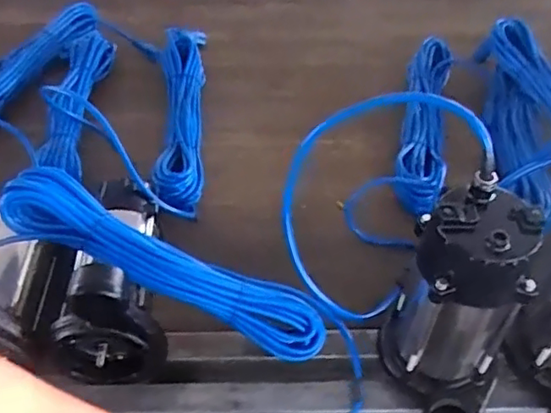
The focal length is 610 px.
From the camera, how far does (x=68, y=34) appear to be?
3.304 ft

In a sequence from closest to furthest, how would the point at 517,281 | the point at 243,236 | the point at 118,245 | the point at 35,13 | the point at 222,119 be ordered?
the point at 517,281 → the point at 118,245 → the point at 243,236 → the point at 222,119 → the point at 35,13

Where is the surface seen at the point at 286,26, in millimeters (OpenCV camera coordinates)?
(20, -338, 1143)

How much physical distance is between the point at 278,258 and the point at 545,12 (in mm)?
706

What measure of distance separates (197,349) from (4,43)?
0.796 m

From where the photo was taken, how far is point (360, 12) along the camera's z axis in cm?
109.1

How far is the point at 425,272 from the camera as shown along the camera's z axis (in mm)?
540

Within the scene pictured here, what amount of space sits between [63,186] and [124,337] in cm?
16.6

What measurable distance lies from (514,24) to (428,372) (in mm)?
545

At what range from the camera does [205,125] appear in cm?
91.5

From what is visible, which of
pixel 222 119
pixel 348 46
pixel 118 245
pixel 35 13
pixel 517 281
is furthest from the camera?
pixel 35 13

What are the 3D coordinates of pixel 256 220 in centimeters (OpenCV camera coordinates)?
(-2.6, 1.9, 83.7)

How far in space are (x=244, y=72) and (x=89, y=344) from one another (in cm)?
55.3

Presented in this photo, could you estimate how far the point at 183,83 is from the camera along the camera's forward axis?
925 mm

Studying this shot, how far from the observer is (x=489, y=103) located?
0.934 meters

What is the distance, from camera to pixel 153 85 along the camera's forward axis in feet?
3.427

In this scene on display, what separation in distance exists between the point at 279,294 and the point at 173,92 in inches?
16.11

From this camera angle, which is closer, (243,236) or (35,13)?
(243,236)

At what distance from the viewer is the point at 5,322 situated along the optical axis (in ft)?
1.881

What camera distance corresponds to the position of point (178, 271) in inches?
24.66

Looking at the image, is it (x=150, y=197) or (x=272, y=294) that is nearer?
(x=272, y=294)

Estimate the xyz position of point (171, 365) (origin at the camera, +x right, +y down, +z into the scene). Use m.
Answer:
(-0.117, 0.178, 0.675)

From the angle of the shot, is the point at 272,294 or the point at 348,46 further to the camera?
the point at 348,46
